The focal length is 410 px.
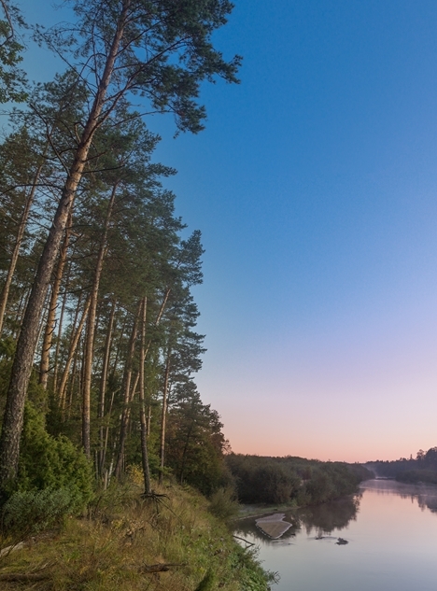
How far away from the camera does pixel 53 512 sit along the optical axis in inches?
261

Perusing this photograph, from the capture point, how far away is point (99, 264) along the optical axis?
13816 mm

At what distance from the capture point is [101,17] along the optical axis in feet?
32.3

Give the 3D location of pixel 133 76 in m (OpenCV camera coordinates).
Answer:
(-1.57, -4.21, 9.56)

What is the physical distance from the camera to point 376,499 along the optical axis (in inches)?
1953

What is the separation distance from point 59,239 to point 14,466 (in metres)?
4.01

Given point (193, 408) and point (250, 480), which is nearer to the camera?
point (193, 408)

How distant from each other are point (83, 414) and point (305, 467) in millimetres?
46255

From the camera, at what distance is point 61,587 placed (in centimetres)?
445

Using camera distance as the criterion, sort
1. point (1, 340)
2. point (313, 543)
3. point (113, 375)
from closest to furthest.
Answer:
point (1, 340), point (313, 543), point (113, 375)

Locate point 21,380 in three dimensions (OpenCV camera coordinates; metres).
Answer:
(-3.15, 1.50, 7.09)

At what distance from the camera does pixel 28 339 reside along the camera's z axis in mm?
7362

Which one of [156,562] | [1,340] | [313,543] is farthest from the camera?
[313,543]

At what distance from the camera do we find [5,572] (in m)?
4.86

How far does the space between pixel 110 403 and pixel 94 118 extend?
14113 millimetres

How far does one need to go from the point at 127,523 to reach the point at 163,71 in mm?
9285

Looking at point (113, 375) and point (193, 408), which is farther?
point (193, 408)

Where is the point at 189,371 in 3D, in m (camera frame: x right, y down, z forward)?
(-1.96, 5.75, 29.54)

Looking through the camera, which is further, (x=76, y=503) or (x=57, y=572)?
(x=76, y=503)

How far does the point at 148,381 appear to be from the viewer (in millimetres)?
20573

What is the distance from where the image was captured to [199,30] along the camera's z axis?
8.85 meters

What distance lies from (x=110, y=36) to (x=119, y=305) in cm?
1146

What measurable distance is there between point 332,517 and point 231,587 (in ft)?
93.7
